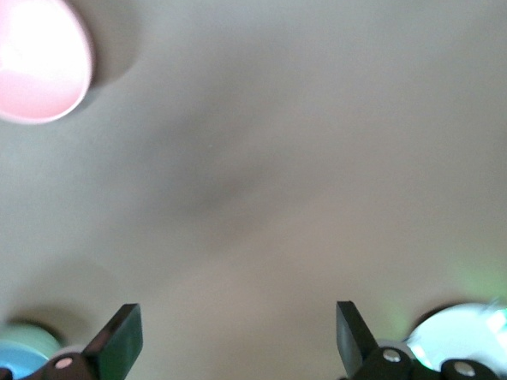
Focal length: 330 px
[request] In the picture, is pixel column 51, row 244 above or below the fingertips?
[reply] Above.
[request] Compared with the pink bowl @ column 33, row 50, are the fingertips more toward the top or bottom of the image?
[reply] Bottom.
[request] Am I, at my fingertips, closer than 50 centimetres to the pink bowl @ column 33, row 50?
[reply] Yes.
